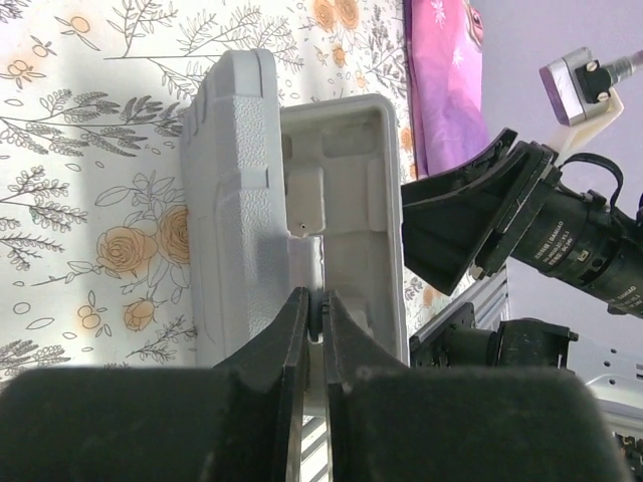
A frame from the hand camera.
Q: At what distance from the camera does the surface at (447, 356) appear in mm?
A: 525
Q: At what distance from the camera does the surface at (518, 157) appear in mm?
A: 217
Q: At what distance from the camera does the surface at (582, 241) appear in mm?
A: 250
